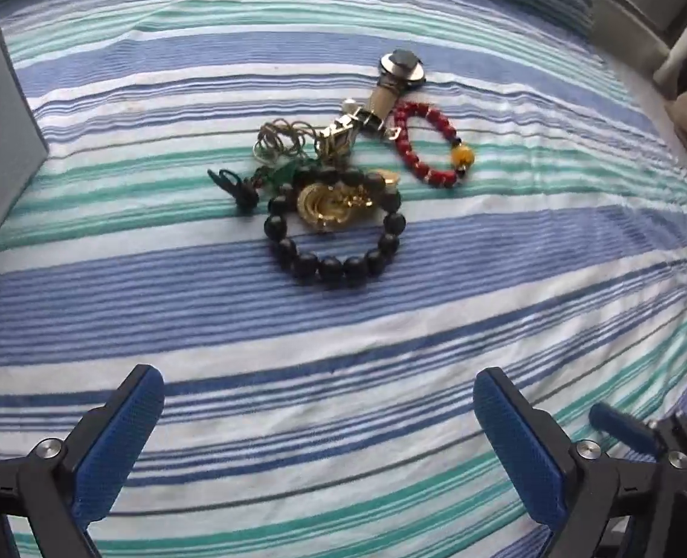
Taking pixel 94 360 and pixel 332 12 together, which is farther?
pixel 332 12

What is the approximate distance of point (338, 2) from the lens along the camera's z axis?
0.304 meters

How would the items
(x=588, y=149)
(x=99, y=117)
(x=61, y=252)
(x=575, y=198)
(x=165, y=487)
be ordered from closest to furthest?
(x=165, y=487)
(x=61, y=252)
(x=99, y=117)
(x=575, y=198)
(x=588, y=149)

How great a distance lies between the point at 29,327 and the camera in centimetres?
13.4

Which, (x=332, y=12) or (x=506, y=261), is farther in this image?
(x=332, y=12)

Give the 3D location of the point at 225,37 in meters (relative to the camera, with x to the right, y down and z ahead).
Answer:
(-0.092, -0.194, 0.243)

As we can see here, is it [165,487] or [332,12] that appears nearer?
[165,487]

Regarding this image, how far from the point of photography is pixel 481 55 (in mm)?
325

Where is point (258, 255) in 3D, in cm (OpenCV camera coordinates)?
(-4.2, -1.2, 18.2)

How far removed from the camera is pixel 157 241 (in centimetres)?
17.0

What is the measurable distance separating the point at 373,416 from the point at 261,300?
0.251ft

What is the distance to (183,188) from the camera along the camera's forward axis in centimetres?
18.4

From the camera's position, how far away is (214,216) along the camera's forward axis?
183 millimetres

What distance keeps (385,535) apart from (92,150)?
0.264 m

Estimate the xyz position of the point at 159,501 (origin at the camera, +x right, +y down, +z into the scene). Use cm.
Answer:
(-7.7, 9.8, 12.6)

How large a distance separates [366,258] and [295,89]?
13.7 centimetres

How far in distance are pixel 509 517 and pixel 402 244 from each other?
0.169m

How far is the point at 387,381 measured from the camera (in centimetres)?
17.4

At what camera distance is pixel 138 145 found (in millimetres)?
187

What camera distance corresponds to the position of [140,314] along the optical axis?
0.154 metres

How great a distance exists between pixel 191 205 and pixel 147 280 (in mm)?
47

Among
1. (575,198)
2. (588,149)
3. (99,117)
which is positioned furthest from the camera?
(588,149)
